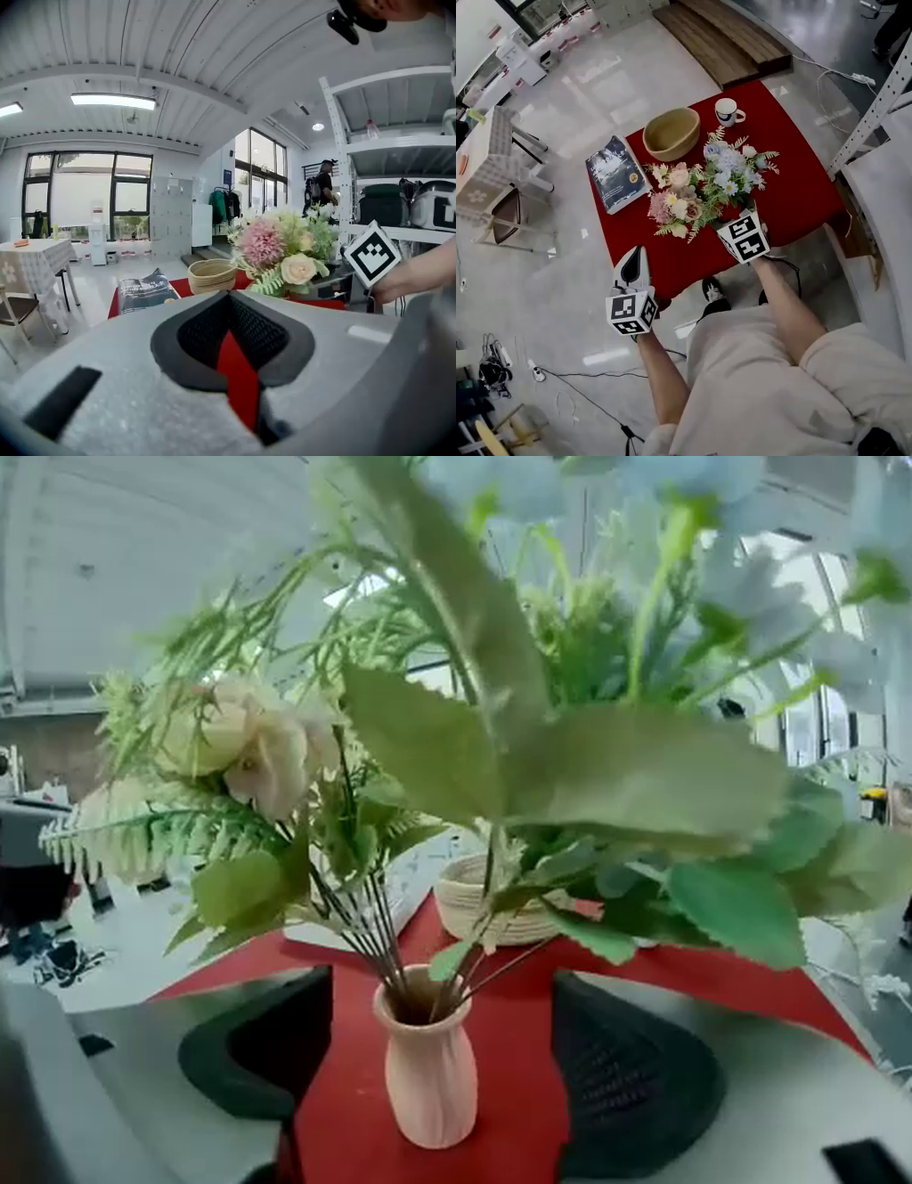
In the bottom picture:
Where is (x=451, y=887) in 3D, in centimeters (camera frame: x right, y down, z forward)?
(-0.4, 8.9, 36.3)

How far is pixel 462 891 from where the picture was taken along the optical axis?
0.35 metres

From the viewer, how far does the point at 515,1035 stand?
0.725ft

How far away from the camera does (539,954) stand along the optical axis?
34.1 cm

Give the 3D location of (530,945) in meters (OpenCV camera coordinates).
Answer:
(0.104, 0.170, 0.360)

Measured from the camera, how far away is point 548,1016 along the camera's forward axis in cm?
23.8

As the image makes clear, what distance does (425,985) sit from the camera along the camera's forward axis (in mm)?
140

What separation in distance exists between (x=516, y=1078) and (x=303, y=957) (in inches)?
12.48

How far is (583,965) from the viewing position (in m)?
0.31

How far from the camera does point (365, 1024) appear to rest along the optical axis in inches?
9.35

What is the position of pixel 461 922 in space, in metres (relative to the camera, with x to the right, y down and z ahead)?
(0.009, 0.140, 0.369)

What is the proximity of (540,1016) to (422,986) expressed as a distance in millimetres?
178

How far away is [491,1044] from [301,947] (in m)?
0.31

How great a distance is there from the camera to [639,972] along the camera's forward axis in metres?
0.28

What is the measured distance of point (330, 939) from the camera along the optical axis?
0.36m
